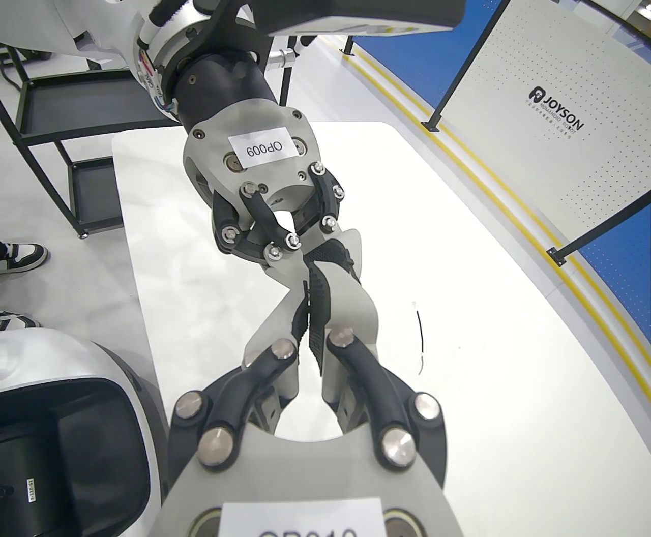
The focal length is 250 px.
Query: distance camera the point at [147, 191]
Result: 0.315 meters
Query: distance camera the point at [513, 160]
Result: 1.475 meters
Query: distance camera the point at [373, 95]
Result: 1.901 meters
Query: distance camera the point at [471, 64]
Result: 1.399 meters
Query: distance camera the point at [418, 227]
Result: 0.429 meters
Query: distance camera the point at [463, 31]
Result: 1.335 meters
